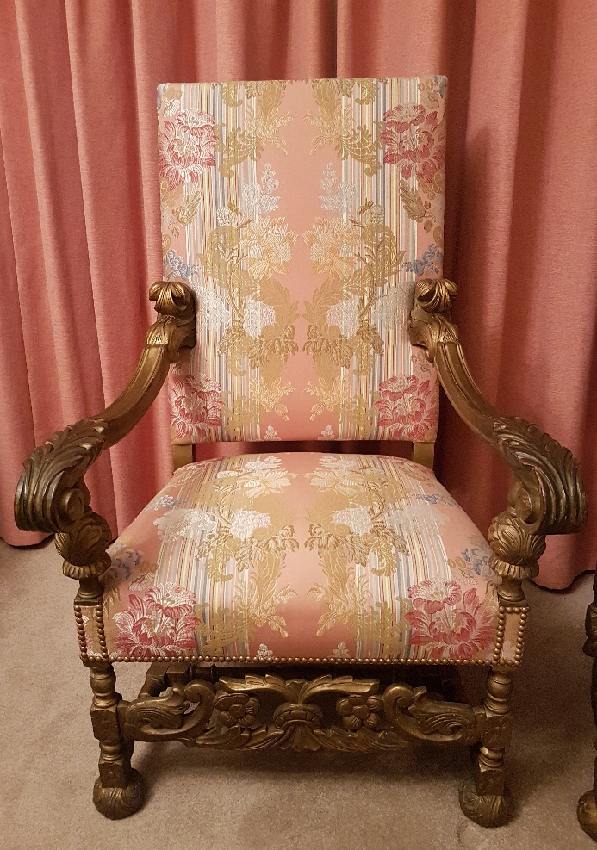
> What's the as-the-crow-flies distance from the seat cushion @ [302, 568] to the bun foot @ [486, 805]? Answer in a sentence.
The bun foot @ [486, 805] lies at a distance from the seat cushion @ [302, 568] of about 48 cm.
> What's the as-the-crow-flies distance from the point at [239, 67] to the point at [314, 217]? Answer in a sentence.
The point at [314, 217] lies at a distance from the point at [239, 67] of about 39 cm.
> What's the as-the-crow-flies distance from the point at [8, 62] to the point at [122, 81]? Answer in a sentence.
The point at [122, 81] lies at a distance from the point at [8, 62] of about 25 cm.
> depth of the seat cushion @ [302, 568]
Answer in a sentence.
In this image, the depth of the seat cushion @ [302, 568] is roughly 110 cm.
> What depth does the camera see the point at [239, 67] at? Answer in a sentence.
The camera is separated from the point at [239, 67] by 154 cm.
> Between the bun foot @ [486, 805] and the point at [122, 81], which is at greater depth? Answer in a sentence.
Of the bun foot @ [486, 805] and the point at [122, 81], the camera is farther from the point at [122, 81].
